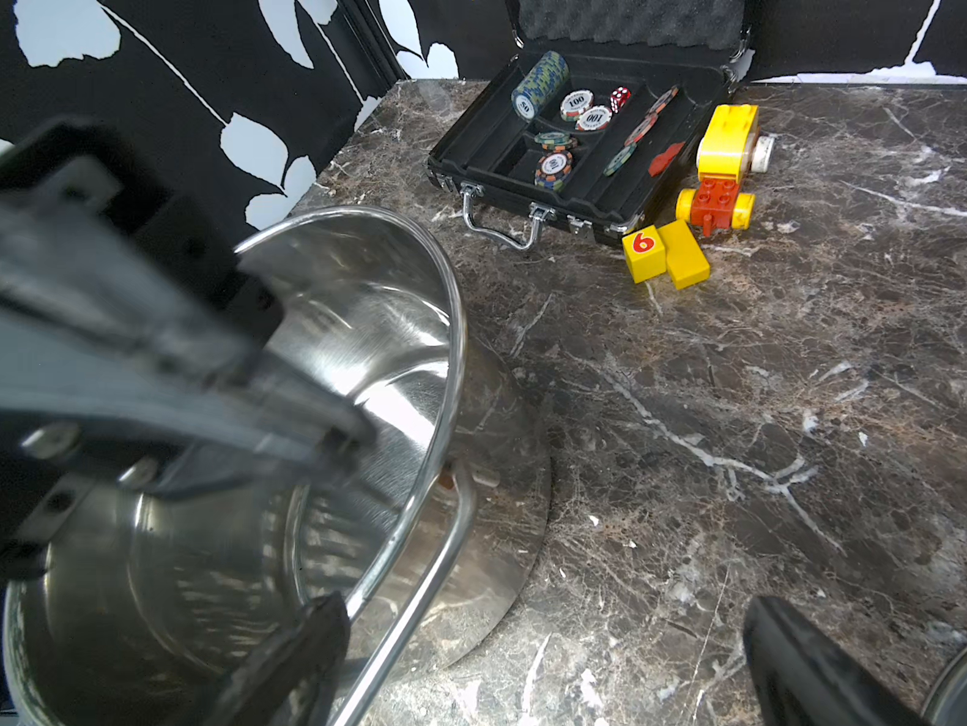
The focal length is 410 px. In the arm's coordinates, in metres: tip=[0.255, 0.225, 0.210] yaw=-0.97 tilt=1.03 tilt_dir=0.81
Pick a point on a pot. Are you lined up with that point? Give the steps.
Pot: pixel (399, 298)
Going straight down, the gripper lands at: (642, 629)
Offset right in the picture ≈ -0.136 m
Offset up in the picture ≈ 0.188 m
Picture right, in the arm's axes = (cos(yaw), sin(yaw)) = (cos(-0.97), sin(-0.97)) = (0.565, -0.825)
Picture up, in the arm's axes = (-sin(yaw), cos(yaw)) = (0.825, 0.565)
Move = offset right · picture right + offset up · picture up = -0.136 · (0.565, -0.825) + 0.188 · (0.825, 0.565) = (0.078, 0.218) m
Goal = tip + move = (0.255, 0.225) + (0.078, 0.218) = (0.333, 0.443) m
Distance to move = √(0.078² + 0.218²) = 0.232 m
Lined up (within 0.02 m)? 0.232 ≥ 0.02, so no
